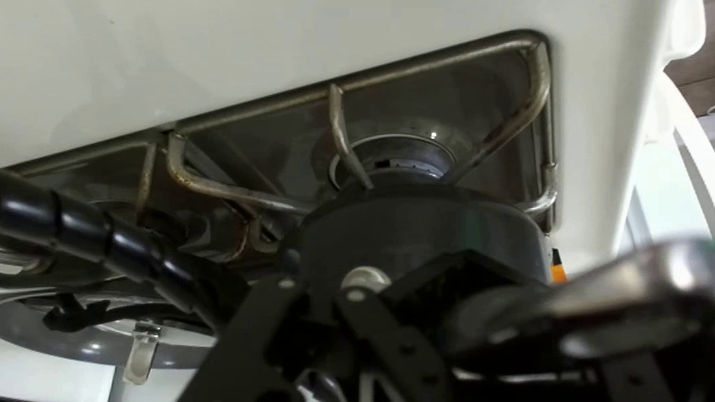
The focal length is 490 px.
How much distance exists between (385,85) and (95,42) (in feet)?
0.46

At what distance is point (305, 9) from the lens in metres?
0.22

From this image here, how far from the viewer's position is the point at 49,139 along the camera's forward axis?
29.6 cm

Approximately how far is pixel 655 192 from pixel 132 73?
0.46 meters

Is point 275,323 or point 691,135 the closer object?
point 275,323

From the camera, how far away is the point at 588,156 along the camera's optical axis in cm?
30.5

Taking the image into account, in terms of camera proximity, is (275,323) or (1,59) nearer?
(275,323)

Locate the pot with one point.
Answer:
[426, 237]

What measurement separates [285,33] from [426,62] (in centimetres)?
6.9

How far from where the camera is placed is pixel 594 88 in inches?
10.10

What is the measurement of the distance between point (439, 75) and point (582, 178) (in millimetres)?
137

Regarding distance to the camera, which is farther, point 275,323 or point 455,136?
point 455,136

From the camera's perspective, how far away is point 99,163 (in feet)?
1.03

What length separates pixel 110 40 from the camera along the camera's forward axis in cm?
23.4

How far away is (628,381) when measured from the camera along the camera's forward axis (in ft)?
0.29

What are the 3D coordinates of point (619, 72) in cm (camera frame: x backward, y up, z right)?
(-24.6, 6.4, 13.1)

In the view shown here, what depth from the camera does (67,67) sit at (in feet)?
0.81

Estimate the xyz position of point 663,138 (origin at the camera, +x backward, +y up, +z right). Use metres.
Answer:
(-0.361, 0.046, 0.225)
